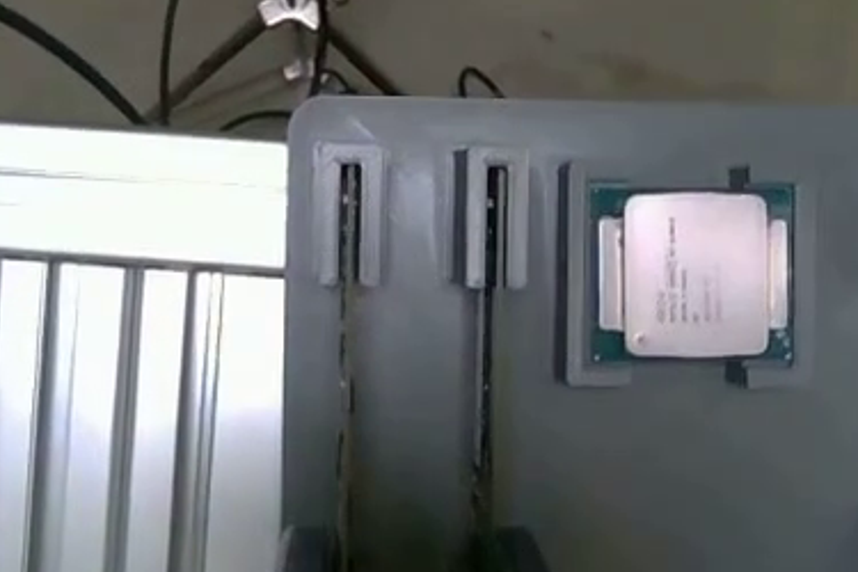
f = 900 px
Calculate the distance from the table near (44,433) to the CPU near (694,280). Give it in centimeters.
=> ~18.0 centimeters.
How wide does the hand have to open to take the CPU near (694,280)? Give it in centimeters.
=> ~5.0 centimeters.
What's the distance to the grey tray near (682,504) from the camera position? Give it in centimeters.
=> ~24.2 centimeters.
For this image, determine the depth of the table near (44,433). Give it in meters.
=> ~0.252 meters.
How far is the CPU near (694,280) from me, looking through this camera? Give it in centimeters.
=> ~23.0 centimeters.
